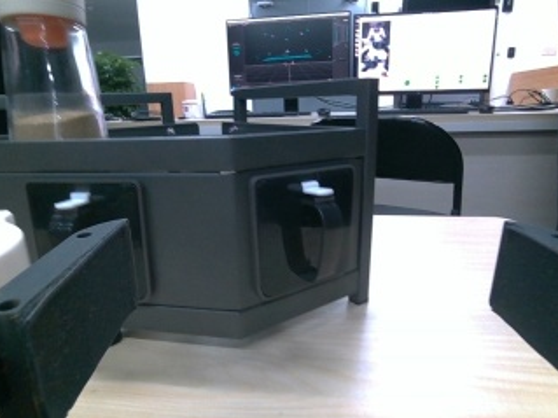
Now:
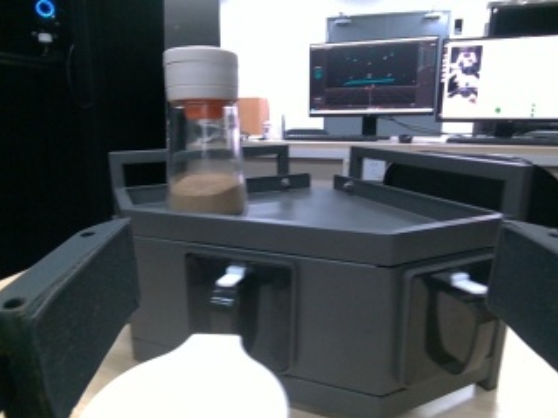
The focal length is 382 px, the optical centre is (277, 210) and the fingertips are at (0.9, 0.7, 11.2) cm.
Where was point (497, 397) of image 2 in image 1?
[368, 309]
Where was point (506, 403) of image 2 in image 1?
[377, 312]
